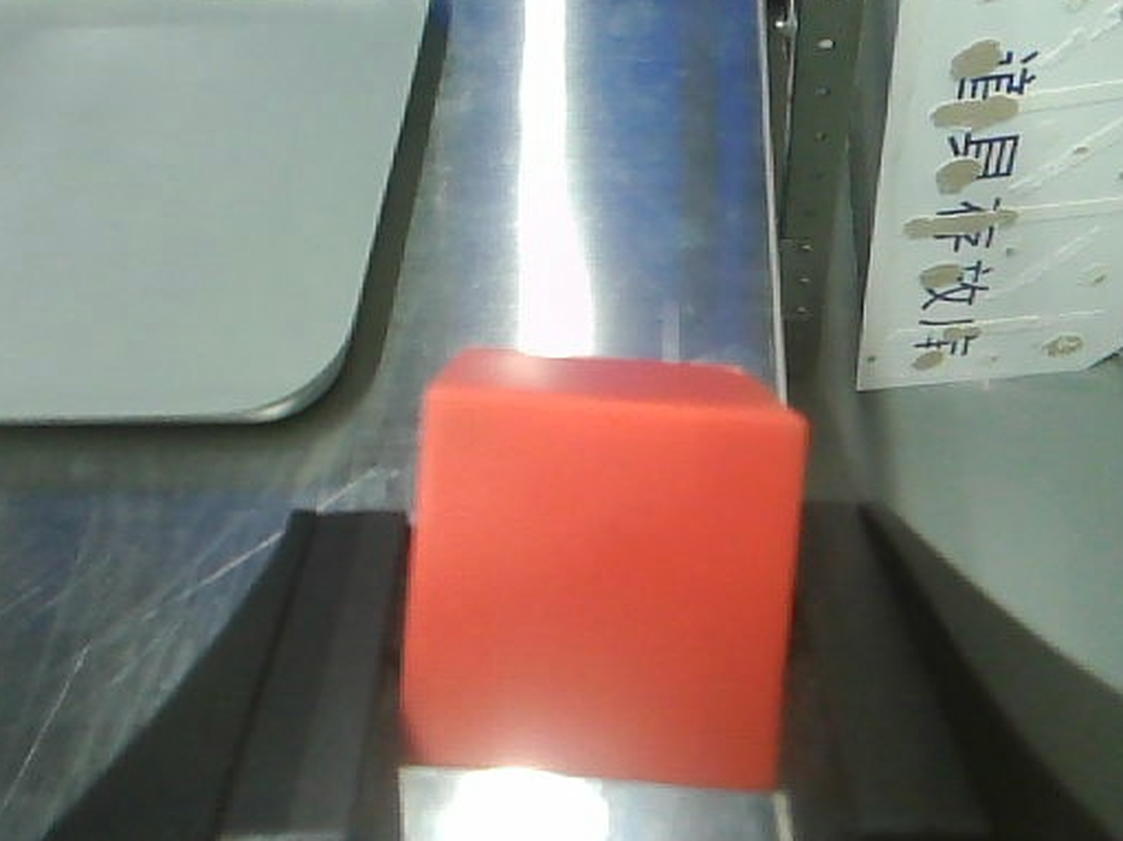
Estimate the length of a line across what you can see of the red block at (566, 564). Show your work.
Real span ~ 3.3 cm
Edges: (411, 552), (793, 583)
Span in pixels = sqrt((793 - 411)**2 + (583 - 552)**2) = 383 px
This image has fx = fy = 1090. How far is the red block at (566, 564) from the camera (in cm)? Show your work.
Distance from the camera = focal length * real span / span in pixels = 1090 * 3.3 / 383 = 9.4 cm
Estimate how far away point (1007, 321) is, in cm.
112.5
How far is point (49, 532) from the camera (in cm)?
32.5
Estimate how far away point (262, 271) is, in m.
0.373
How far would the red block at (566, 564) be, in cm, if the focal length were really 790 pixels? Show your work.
Distance from the camera = focal length * real span / span in pixels = 790 * 3.3 / 383 = 6.8 cm
